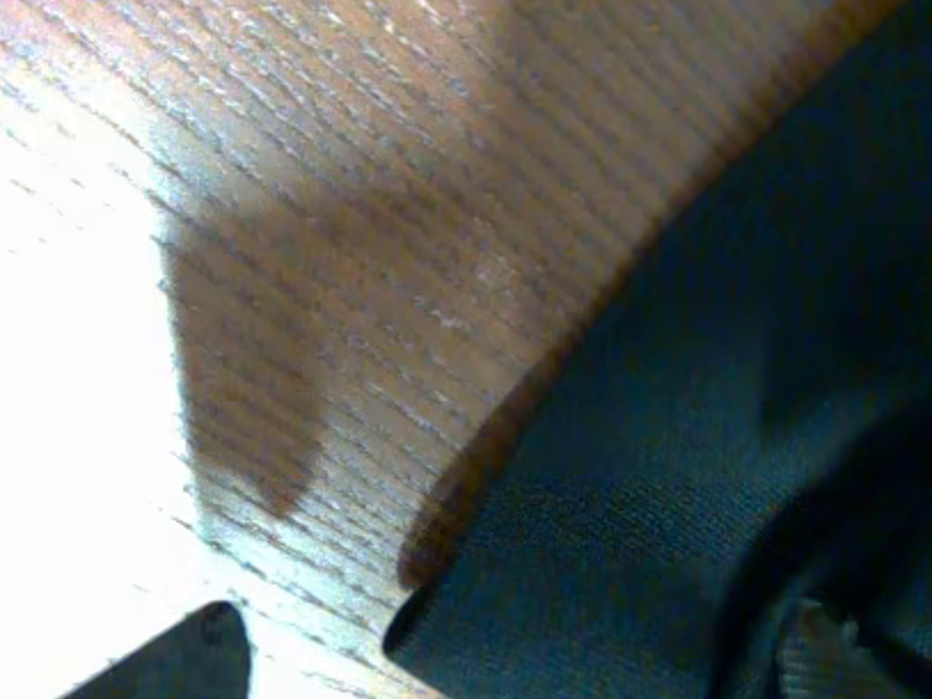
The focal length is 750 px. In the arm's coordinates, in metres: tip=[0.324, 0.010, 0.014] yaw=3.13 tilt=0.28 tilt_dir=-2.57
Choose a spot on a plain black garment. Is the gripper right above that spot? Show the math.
Plain black garment: pixel (889, 415)
Where the gripper would land: (489, 573)
Error right in the picture: about 0.065 m
Error up in the picture: about 0.021 m
Picture right, in the arm's axes = (cos(yaw), sin(yaw)) = (cos(3.13), sin(3.13)) = (-1.000, 0.012)
Picture up, in the arm's axes = (-sin(yaw), cos(yaw)) = (-0.012, -1.000)
Move = error right * picture right + error up * picture up = 0.065 * (-1.000, 0.012) + 0.021 * (-0.012, -1.000) = (-0.065, -0.020) m
Goal = tip + move = (0.324, 0.010) + (-0.065, -0.020) = (0.259, -0.010) m
Length of the move = sqrt((-0.065)^2 + (-0.020)^2) = 0.068 m
Lined up (within 0.02 m)? 0.068 >= 0.02, so no
